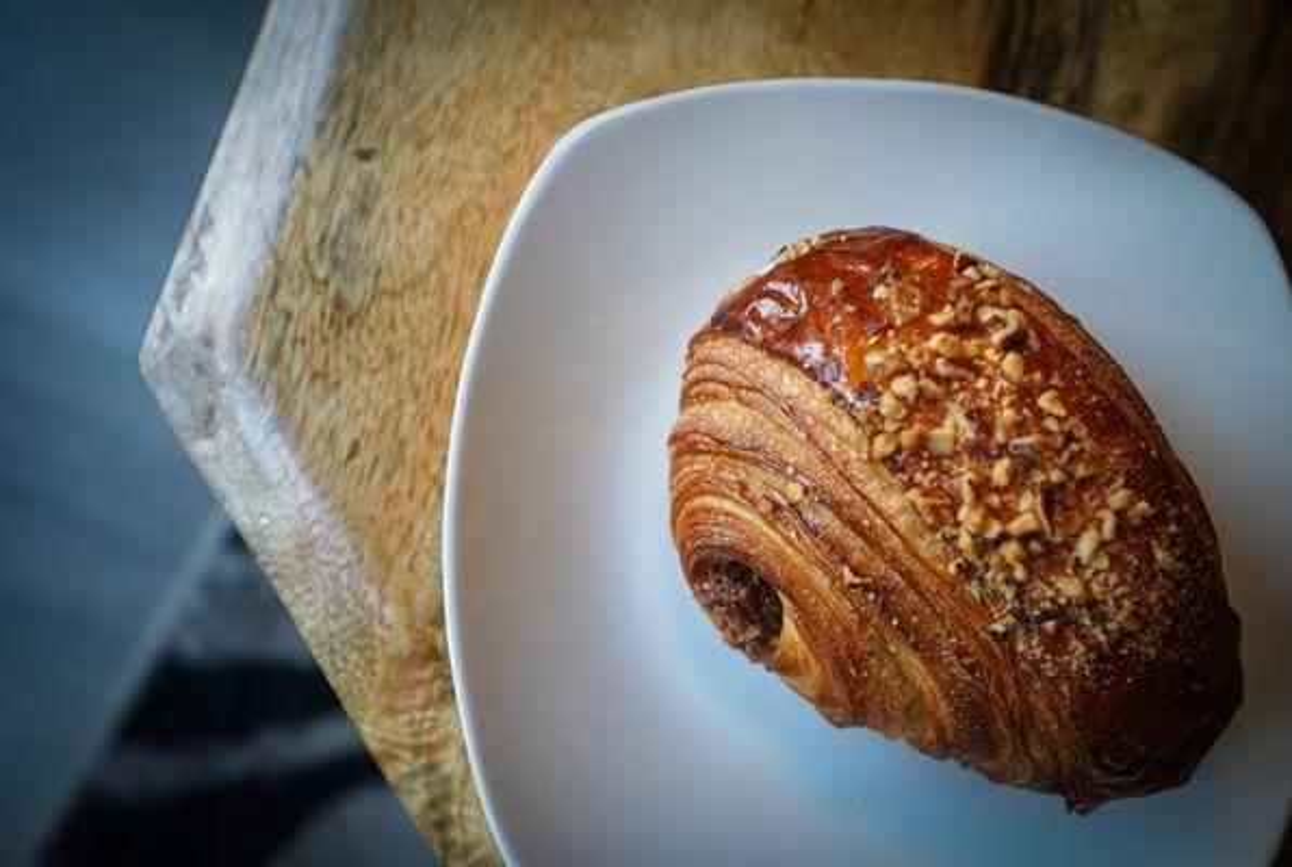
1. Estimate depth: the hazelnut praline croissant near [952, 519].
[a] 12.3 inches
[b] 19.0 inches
a
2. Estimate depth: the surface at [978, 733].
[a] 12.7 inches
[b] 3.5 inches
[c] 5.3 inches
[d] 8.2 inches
a
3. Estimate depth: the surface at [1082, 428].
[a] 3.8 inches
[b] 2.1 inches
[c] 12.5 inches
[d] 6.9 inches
c
